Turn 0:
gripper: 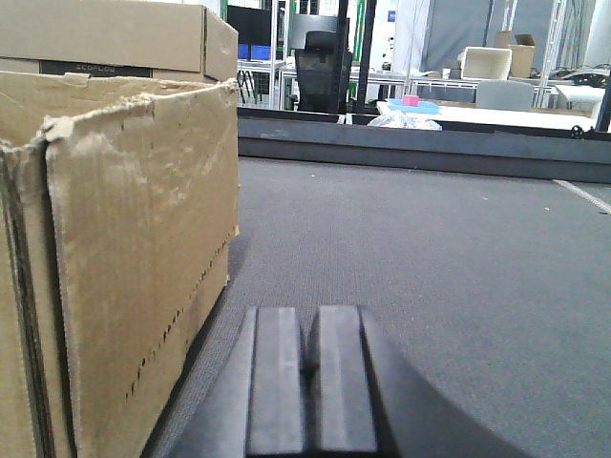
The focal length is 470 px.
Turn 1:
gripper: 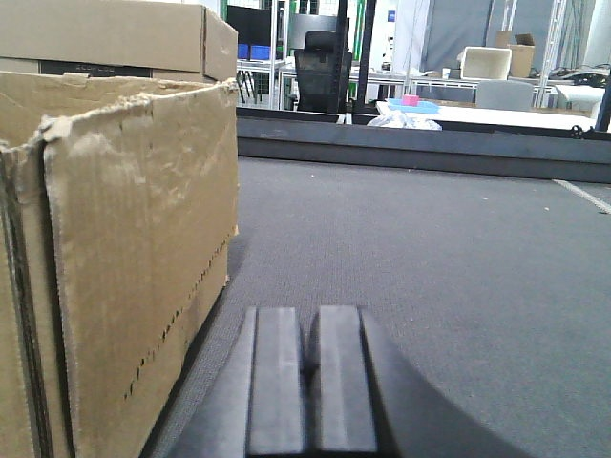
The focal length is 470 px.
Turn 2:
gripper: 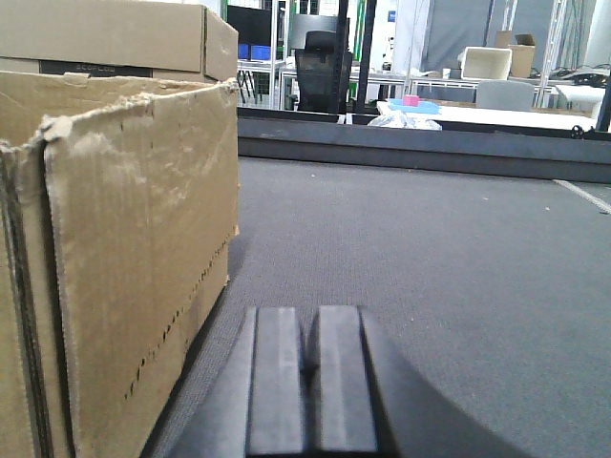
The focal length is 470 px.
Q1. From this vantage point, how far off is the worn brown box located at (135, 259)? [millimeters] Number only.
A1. 226

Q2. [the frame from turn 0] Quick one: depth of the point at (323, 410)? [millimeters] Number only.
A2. 77

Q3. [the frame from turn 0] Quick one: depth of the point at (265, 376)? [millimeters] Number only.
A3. 85

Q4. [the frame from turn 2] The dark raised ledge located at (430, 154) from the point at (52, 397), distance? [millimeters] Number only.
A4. 995

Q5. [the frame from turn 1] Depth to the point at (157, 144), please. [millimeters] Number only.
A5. 245

